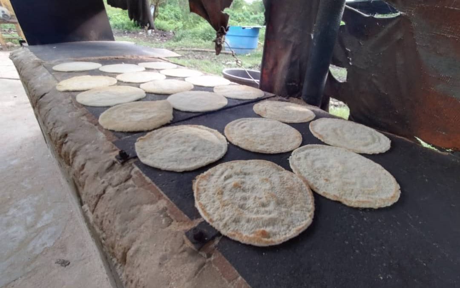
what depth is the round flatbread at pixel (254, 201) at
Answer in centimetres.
60.2 cm.
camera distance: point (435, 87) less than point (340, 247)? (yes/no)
No.
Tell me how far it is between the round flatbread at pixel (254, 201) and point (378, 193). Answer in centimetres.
29.8 cm.
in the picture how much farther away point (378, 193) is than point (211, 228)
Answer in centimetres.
9.3 cm.
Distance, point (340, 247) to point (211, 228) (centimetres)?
25.9 cm.
